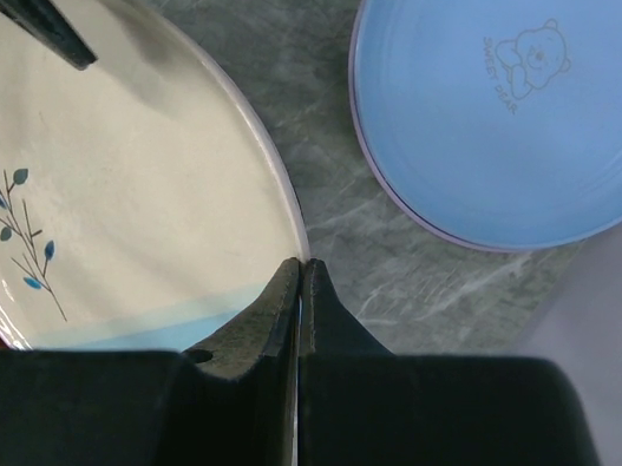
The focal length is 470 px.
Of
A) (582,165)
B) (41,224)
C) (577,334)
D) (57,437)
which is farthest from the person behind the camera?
(577,334)

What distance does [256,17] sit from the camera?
241 mm

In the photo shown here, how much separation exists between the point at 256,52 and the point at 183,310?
143 mm

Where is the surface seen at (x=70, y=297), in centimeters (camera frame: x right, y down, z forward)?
(-10.8, 2.9, 21.1)

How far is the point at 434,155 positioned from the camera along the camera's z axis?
26.0cm

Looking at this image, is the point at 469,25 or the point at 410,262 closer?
the point at 469,25

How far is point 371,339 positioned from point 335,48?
20.5 cm

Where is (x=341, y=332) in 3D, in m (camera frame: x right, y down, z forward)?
(0.006, 0.019, 0.088)

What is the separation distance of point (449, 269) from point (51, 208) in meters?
0.225

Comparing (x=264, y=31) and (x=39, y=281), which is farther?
(x=264, y=31)

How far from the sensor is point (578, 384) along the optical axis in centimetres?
29.1

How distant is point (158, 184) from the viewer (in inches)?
6.52

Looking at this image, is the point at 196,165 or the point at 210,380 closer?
the point at 210,380

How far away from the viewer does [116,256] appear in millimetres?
190

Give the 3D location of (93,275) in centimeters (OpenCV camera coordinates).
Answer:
(-9.3, 1.8, 20.0)

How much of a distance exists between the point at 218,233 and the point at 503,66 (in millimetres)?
185

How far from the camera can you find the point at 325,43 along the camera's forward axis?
9.75 inches

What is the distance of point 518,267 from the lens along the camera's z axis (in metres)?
0.302

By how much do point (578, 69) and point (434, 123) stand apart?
0.085m

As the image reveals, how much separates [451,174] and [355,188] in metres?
0.056

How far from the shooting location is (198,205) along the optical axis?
0.161 metres

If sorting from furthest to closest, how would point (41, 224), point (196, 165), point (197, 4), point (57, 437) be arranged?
point (197, 4) > point (41, 224) > point (196, 165) > point (57, 437)

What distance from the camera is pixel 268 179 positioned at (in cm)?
14.4
